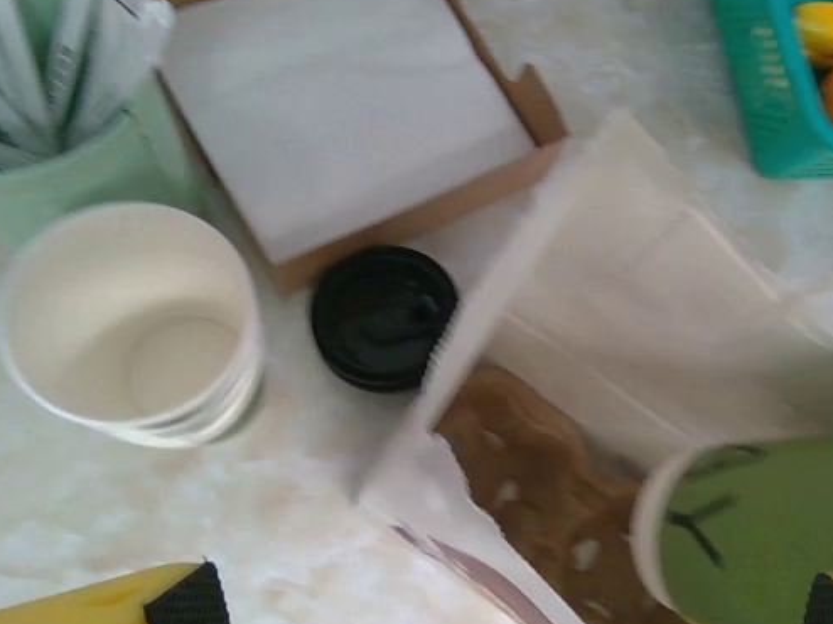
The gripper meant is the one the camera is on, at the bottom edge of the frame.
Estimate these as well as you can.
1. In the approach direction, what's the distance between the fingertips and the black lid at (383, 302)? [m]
Depth-wise, along the approach, the black lid at (383, 302) lies in front of the fingers by 0.312 m.
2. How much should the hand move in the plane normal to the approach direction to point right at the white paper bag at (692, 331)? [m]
In gripper coordinates, pointing the fingers straight at the white paper bag at (692, 331) calls for a shift of 0.070 m to the right and 0.034 m down.
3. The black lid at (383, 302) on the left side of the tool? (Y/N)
Y.
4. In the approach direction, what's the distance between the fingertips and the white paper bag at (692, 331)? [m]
The along-axis distance from the fingertips to the white paper bag at (692, 331) works out to 0.171 m.
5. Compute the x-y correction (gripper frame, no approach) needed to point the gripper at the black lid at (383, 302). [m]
Aligning the claw with the black lid at (383, 302) in the gripper's own frame takes 0.081 m to the left and 0.077 m down.
